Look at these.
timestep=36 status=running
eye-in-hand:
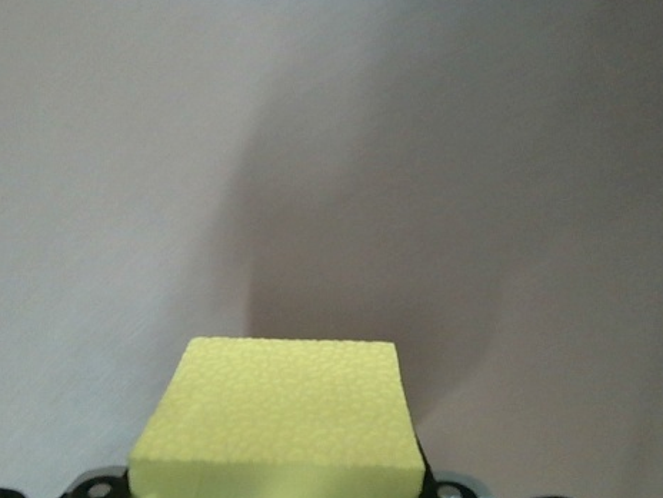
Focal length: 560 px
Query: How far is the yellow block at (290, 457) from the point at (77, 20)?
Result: Looks like 6 inches.
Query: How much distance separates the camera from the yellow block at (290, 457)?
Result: The camera is 5 inches from the yellow block at (290, 457).
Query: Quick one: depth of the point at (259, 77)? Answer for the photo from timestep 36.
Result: Maybe 7 inches.
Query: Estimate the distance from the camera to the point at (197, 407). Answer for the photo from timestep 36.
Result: 5 inches, roughly.
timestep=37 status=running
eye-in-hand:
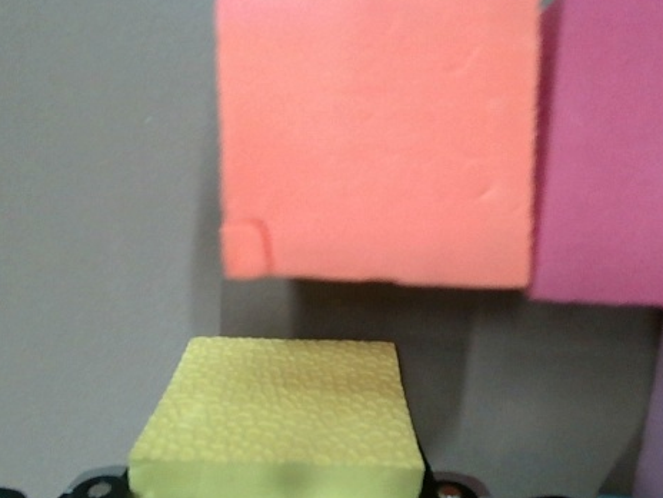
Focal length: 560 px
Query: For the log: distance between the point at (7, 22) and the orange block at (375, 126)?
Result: Looks like 5 inches.
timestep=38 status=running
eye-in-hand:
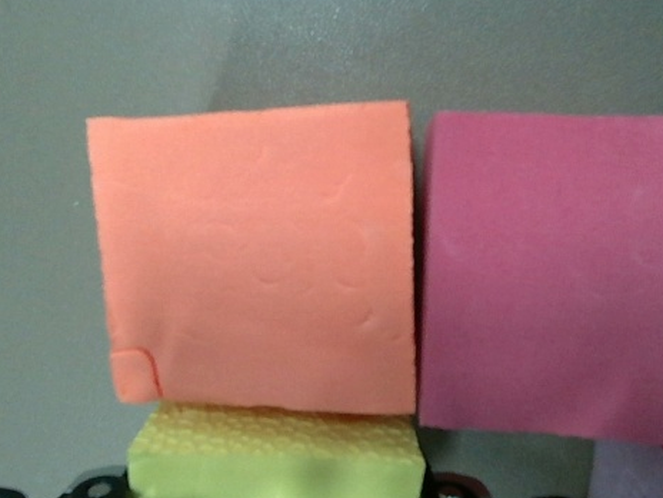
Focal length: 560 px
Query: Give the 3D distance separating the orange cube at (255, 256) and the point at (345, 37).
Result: ~3 inches
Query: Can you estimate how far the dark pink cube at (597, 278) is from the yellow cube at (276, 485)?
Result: ~3 inches
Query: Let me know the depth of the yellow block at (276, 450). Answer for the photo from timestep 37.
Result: Roughly 4 inches from the viewpoint.
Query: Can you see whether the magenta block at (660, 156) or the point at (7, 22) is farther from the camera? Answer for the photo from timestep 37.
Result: I'd go with the point at (7, 22).
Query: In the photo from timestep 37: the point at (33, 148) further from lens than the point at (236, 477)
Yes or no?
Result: Yes.
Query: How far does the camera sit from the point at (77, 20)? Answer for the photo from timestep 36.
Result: Around 7 inches.
